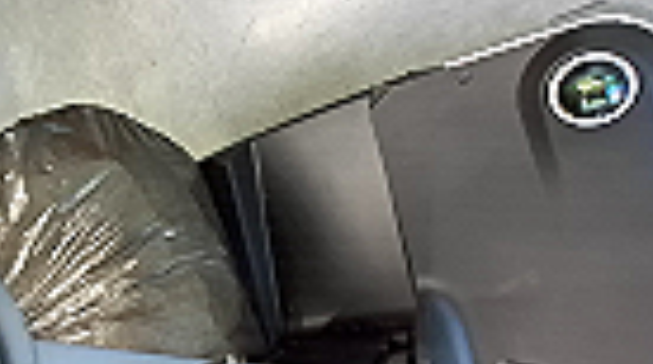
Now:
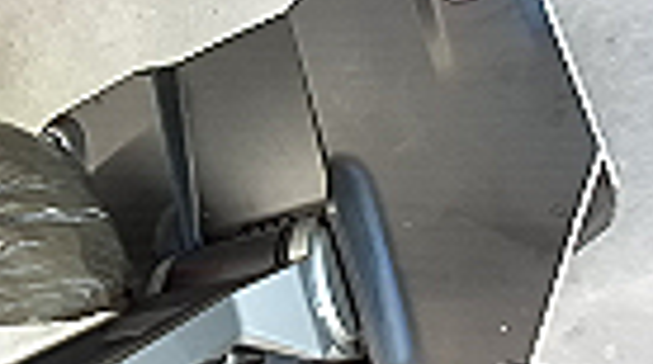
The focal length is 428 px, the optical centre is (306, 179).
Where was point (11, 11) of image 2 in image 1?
out of view
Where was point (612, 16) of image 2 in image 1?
out of view
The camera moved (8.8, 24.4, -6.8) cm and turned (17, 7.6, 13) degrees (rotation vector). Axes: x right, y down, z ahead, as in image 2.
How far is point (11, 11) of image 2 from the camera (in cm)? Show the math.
Same point in image 1: out of view, so can't triangulate
Estimated depth ~ 97.8 cm
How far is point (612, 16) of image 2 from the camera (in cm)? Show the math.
Same point in image 1: out of view, so can't triangulate
Estimated depth ~ 56.7 cm
